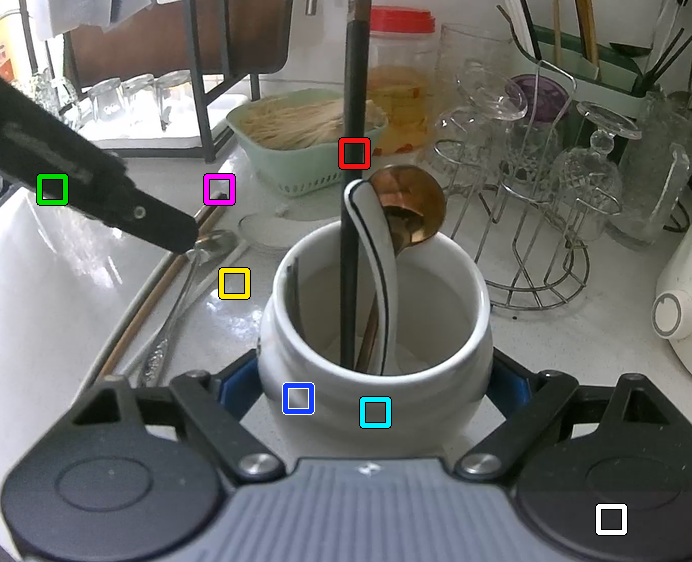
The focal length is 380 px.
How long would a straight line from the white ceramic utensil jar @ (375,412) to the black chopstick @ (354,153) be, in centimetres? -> 7.6
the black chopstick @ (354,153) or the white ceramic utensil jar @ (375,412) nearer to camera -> white ceramic utensil jar
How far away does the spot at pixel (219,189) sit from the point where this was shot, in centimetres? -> 36.7
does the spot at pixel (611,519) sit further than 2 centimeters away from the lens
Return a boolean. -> True
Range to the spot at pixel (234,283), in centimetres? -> 28.1
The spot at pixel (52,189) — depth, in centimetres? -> 7.4
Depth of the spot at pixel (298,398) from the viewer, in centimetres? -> 9.5
